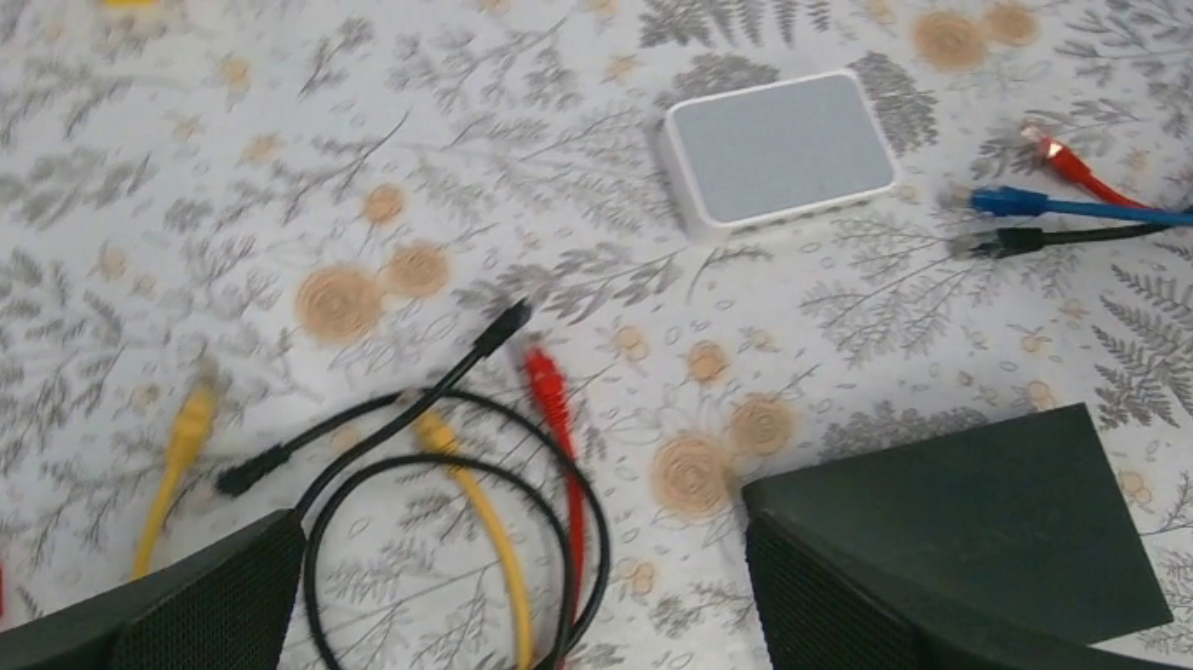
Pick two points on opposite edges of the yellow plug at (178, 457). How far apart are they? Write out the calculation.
True size ≈ 8.9 cm
Opposite edges: (133, 564), (216, 371)
Apparent size = sqrt((216 - 133)^2 + (564 - 371)^2) = 210 px
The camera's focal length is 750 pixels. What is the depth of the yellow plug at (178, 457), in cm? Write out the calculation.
Depth = focal length * true size / apparent size = 750 * 8.9 / 210 = 31.8 cm
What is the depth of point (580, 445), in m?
0.340
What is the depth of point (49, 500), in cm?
32.0
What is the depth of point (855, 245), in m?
0.373
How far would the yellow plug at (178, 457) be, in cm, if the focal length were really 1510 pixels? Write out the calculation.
Depth = focal length * true size / apparent size = 1510 * 8.9 / 210 = 64.0 cm
